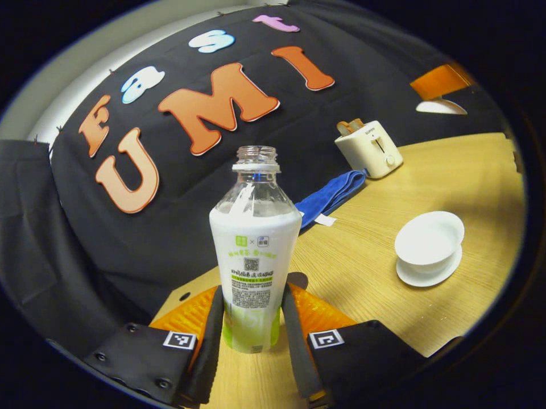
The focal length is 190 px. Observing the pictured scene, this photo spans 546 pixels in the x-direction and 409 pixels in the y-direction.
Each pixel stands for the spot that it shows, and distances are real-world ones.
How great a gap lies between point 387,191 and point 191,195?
50.1 cm

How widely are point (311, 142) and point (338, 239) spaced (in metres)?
0.347

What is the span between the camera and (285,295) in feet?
0.391

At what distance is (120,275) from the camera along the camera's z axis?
447 millimetres

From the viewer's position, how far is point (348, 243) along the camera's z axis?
0.924 feet

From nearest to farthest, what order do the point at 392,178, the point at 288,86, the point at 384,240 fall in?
the point at 384,240, the point at 392,178, the point at 288,86

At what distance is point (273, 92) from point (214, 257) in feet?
2.020

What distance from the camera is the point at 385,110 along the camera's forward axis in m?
0.482

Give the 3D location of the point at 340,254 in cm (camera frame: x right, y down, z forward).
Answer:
(11.0, 9.0, 26.8)

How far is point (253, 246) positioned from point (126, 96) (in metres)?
0.730

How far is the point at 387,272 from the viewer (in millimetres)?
175

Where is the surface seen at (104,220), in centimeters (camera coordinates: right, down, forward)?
(-57.9, 5.9, 42.5)

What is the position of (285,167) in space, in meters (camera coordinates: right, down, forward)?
(0.037, -0.121, 0.511)

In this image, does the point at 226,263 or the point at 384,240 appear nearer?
the point at 226,263

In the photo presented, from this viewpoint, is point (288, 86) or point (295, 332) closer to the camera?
point (295, 332)

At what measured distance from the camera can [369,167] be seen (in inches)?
15.92

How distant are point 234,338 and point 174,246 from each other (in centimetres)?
47.2

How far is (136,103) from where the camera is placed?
37.9 cm

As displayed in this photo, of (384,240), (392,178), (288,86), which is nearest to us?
(384,240)

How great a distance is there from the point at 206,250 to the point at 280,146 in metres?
0.420

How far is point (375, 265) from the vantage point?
200 mm

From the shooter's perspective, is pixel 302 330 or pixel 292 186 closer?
pixel 302 330

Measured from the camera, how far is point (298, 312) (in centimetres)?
9.3
